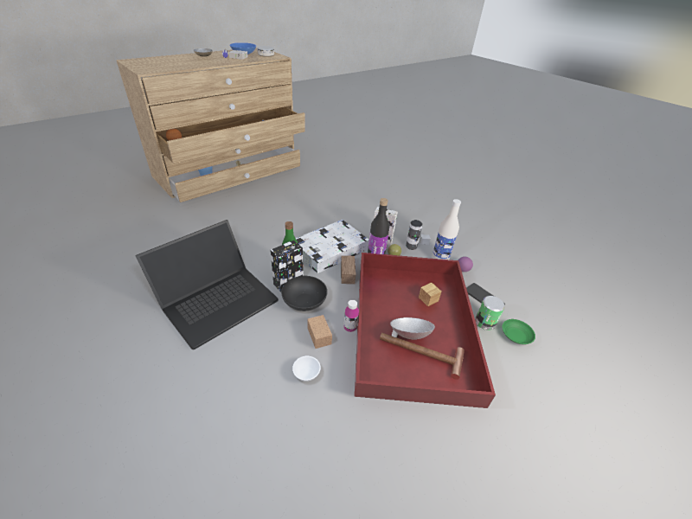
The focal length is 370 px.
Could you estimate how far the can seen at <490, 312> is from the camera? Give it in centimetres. 127
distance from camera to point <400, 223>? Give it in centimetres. 182
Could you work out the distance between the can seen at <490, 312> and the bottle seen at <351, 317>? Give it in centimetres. 48
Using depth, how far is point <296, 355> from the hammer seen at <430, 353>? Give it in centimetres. 44
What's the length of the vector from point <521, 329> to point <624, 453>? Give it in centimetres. 44
